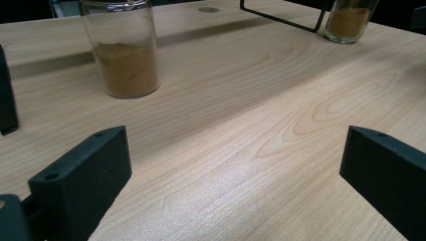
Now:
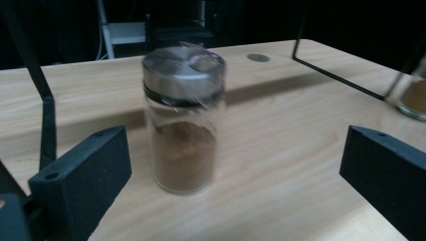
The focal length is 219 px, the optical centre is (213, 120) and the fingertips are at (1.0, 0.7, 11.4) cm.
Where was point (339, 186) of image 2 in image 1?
[264, 84]
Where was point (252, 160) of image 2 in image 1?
[193, 75]
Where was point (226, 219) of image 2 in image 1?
[167, 108]
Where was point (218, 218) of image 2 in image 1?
[160, 108]
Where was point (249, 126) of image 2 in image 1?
[194, 54]
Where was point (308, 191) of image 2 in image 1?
[238, 89]
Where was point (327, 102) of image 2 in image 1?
[265, 36]
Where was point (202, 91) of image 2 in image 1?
out of view
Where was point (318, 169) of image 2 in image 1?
[249, 76]
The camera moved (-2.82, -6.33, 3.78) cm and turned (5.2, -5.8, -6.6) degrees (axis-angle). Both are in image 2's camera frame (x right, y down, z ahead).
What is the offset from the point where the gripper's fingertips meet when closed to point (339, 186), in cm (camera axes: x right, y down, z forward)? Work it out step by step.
Match in image 1: (264, 84)
Lens distortion: small
Corrected for the turn = (264, 84) rotated by (-5.2, 5.8, 6.6) degrees = (290, 111)
Parallax in y = 111 - 186 = -75 px
Pixels from centre = 111 - 120 = -9 px
Depth = (focal length · move down - pixels from centre · move ahead) / parallax = (219 · (-6.33) - (-9) · 3.78) / (-75) = (-1386.27 - (-34.02)) / (-75) = -1352.25 / (-75) = 18.0 cm
Right of the camera = (x - centre x) · depth / focal length = (339 - 213) · 18.0 / 219 = 10.4 cm
Down from the camera = (y - centre y) · depth / focal length = (186 - 120) · 18.0 / 219 = 5.4 cm
From the fingertips = (right, down, depth) - fingertips = (10.4, 5.4, 18.0) - (1.0, 0.7, 11.4) = (9.4, 4.7, 6.6) cm
Would the fingertips close on that exact spot? no
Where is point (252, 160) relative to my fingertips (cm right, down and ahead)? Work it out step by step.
Match in image 1: (193, 75)
Lens distortion: small
Corrected for the turn = (193, 75) rotated by (-5.2, 5.8, 6.6) degrees = (219, 95)
Parallax in y = 95 - 160 = -65 px
Pixels from centre = 95 - 120 = -25 px
Depth = (focal length · move down - pixels from centre · move ahead) / parallax = (219 · (-6.33) - (-25) · 3.78) / (-65) = (-1386.27 - (-94.5)) / (-65) = -1291.77 / (-65) = 19.9 cm
Right of the camera = (x - centre x) · depth / focal length = (252 - 213) · 19.9 / 219 = 3.5 cm
Down from the camera = (y - centre y) · depth / focal length = (160 - 120) · 19.9 / 219 = 3.6 cm
From the fingertips = (right, down, depth) - fingertips = (3.5, 3.6, 19.9) - (1.0, 0.7, 11.4) = (2.5, 2.9, 8.5) cm
Would the fingertips close on that exact spot? no
